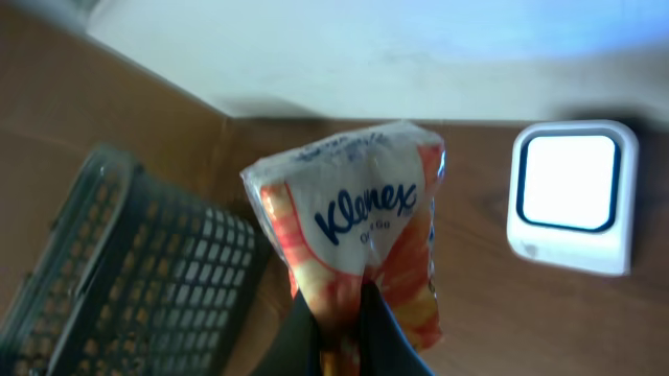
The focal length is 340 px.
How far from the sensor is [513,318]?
0.345m

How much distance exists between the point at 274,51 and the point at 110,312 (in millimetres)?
393

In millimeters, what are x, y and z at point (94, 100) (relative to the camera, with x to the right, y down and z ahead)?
(-499, -181, 708)

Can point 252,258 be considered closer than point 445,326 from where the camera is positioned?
No

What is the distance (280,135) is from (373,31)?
0.433 metres

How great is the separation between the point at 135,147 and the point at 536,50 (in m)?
0.794

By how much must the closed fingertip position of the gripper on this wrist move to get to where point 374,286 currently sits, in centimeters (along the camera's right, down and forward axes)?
(1.1, -0.9, -0.8)

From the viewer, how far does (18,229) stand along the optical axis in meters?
0.654

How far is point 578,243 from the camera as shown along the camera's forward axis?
10.90 inches

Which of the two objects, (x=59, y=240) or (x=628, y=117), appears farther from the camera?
(x=59, y=240)

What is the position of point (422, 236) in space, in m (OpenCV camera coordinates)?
(0.026, 0.014, 0.098)

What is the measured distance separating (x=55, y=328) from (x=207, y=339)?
0.357 meters

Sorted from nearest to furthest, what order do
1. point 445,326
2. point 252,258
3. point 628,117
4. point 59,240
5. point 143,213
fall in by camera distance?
1. point 628,117
2. point 445,326
3. point 143,213
4. point 252,258
5. point 59,240

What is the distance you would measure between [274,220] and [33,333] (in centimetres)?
82.8

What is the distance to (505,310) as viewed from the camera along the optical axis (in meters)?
0.352

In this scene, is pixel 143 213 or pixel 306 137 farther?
pixel 306 137

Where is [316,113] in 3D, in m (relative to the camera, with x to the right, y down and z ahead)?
(-0.028, -0.136, 0.631)

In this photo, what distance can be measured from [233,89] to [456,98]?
1.459 feet

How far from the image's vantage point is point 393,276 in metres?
0.097

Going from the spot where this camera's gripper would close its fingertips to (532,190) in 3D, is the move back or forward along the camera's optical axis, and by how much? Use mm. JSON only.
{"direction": "forward", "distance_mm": 208}

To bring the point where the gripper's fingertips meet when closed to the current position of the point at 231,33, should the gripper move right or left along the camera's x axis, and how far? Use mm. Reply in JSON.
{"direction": "left", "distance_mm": 128}

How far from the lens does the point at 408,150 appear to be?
88 mm

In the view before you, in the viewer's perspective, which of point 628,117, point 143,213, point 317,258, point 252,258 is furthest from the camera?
point 252,258

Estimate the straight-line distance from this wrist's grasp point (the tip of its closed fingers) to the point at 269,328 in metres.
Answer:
0.519

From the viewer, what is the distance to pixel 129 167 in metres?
0.470

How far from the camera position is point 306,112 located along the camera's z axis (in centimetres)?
64.4

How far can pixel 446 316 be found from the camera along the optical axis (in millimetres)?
388
